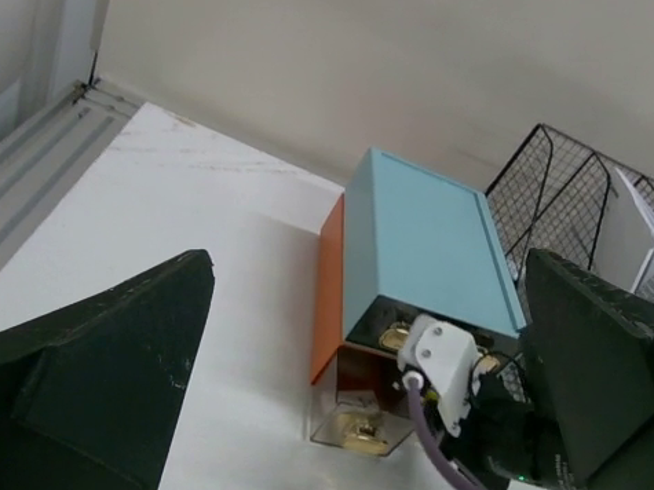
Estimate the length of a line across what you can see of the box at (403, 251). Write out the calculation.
Real size ≈ 17.2 cm
Endpoints: (346, 250), (503, 253)
Size in the image = sqrt((503 - 346)^2 + (253 - 250)^2) = 157 px
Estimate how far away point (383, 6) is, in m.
0.677
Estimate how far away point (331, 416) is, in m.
0.482
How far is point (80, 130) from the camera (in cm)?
65.0
